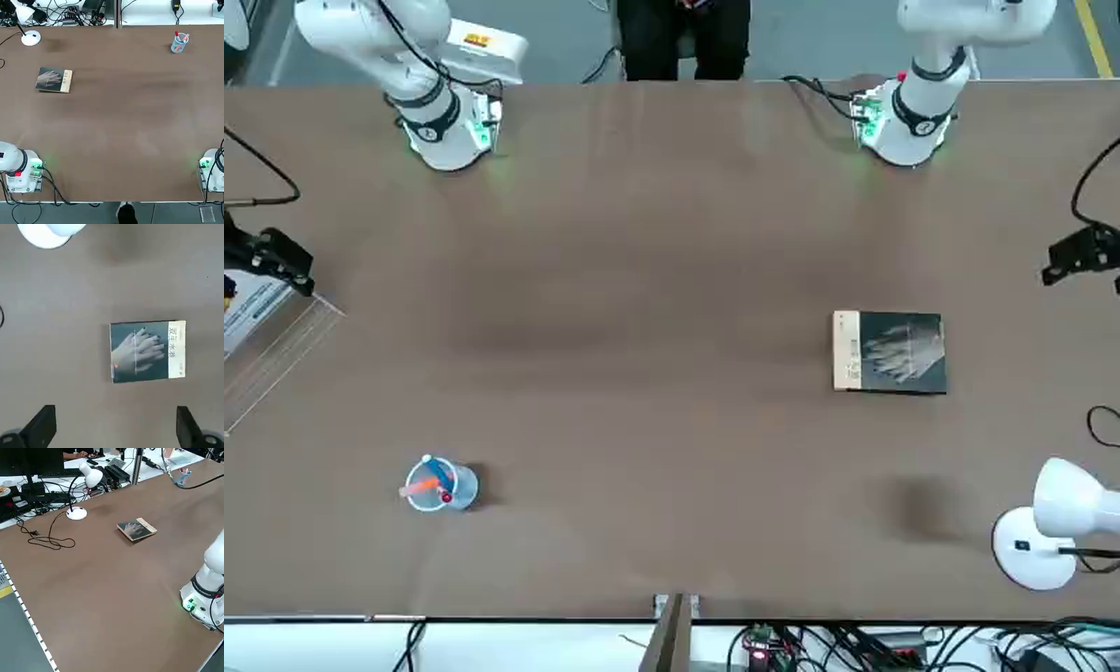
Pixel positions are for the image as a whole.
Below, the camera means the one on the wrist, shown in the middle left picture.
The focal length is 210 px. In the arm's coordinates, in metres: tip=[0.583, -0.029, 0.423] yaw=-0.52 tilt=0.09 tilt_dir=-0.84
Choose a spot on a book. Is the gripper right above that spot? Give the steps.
Book: at (148, 351)
Spot straight below the gripper: (114, 338)
Error right in the picture ≈ 0.090 m
Error up in the picture ≈ -0.037 m
Picture right, in the arm's axes = (cos(yaw), sin(yaw)) = (cos(-0.52), sin(-0.52)) = (0.868, -0.497)
Picture up, in the arm's axes = (-sin(yaw), cos(yaw)) = (0.497, 0.868)
Move = error right × picture right + error up × picture up = 0.090 × (0.868, -0.497) + (-0.037) × (0.497, 0.868) = (0.060, -0.077) m
New position = tip + move = (0.583, -0.029) + (0.060, -0.077) = (0.643, -0.106) m
Distance to move = √(0.060² + (-0.077)²) = 0.098 m
Lined up (within 0.02 m)? 0.098 ≥ 0.02, so no
